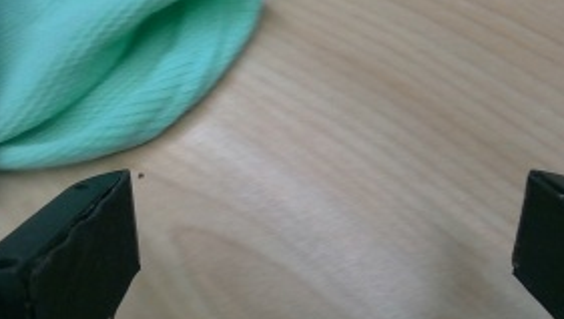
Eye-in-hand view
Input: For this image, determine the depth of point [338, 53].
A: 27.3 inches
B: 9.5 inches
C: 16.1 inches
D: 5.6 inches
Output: D
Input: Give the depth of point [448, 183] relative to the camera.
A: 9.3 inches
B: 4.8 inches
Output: B
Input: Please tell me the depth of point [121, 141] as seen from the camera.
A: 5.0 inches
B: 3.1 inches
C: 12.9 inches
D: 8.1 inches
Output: A
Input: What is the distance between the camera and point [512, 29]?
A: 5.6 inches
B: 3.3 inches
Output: A
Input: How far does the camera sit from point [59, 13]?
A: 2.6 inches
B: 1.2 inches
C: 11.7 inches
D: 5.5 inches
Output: D
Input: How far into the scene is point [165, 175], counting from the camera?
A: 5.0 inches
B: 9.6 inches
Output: A
